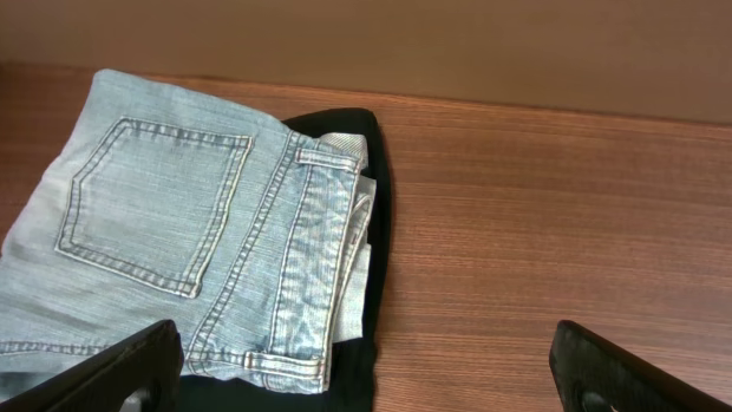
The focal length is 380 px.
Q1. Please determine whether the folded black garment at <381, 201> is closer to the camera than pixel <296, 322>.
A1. no

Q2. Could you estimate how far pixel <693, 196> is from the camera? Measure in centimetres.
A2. 35.8 cm

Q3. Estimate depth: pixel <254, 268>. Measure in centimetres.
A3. 26.5 cm

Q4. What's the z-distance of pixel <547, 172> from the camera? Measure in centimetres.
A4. 37.2 cm

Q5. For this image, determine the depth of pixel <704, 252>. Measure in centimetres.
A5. 33.6 cm

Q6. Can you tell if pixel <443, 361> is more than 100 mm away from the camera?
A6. yes

